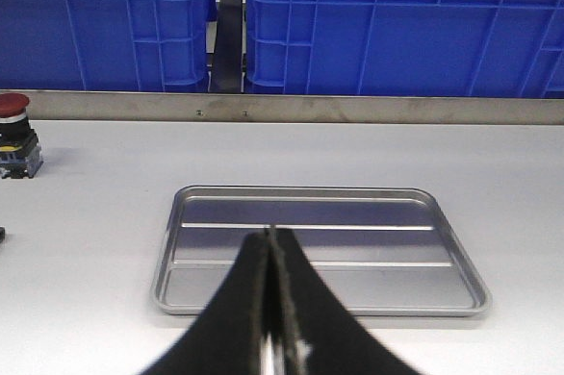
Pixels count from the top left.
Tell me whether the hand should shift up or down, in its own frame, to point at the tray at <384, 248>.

It's down in the gripper's frame.

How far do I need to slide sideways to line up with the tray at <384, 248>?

Just about 95 mm to the right.

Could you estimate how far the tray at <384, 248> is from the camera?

The tray at <384, 248> sits about 385 mm away.

